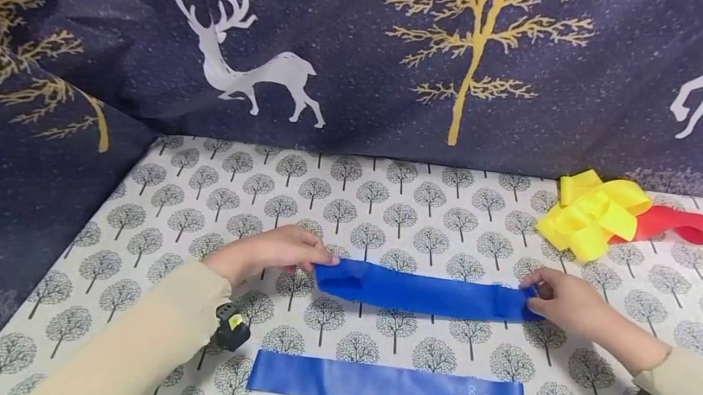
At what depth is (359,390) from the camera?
42.1 cm

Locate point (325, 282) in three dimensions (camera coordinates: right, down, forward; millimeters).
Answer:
(-29, 107, 451)

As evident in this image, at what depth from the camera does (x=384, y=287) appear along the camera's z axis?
1.661 feet

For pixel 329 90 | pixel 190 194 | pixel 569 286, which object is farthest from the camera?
pixel 190 194

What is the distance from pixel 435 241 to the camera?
1.831 ft

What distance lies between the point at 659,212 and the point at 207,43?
66.0cm

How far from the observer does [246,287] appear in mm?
521

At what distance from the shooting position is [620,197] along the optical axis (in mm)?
558

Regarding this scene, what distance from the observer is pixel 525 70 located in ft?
1.500

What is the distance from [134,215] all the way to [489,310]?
0.514 m

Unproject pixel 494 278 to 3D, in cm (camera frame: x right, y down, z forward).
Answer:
(18.7, 11.8, 51.3)

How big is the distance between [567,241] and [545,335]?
144mm

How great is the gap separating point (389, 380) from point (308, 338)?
0.107 m

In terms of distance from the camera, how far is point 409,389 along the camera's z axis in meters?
0.422

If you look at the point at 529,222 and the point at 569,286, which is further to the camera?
the point at 529,222

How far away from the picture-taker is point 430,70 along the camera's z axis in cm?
52.3

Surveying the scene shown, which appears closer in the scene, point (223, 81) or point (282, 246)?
point (282, 246)

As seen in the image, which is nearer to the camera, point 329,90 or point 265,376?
point 265,376

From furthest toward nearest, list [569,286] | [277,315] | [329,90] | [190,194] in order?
[190,194] > [329,90] > [277,315] > [569,286]

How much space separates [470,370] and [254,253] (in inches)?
10.98

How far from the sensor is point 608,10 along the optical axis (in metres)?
0.392

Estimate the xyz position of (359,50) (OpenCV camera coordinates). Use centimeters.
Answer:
(1.0, -19.2, 50.0)

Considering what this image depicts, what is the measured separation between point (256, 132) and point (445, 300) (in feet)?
1.348
